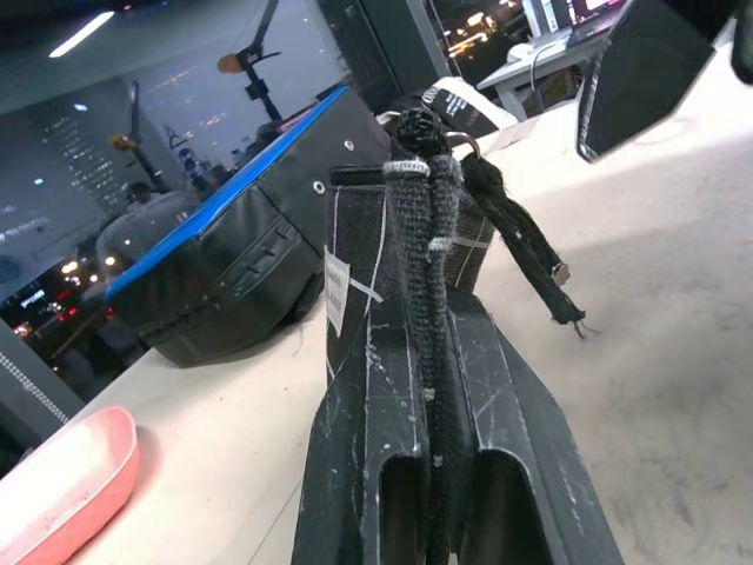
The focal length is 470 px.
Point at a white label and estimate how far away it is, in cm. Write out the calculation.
Location: (335, 270)
Endpoints: (337, 258), (337, 334)
Apparent size = 334 - 258 = 76 px
Real size ~ 2.5 cm
Distance = focal length * real size / apparent size = 470 * 2.5 / 76 = 15.5 cm
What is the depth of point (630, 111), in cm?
12.4
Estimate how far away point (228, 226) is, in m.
0.371
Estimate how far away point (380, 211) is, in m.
0.122
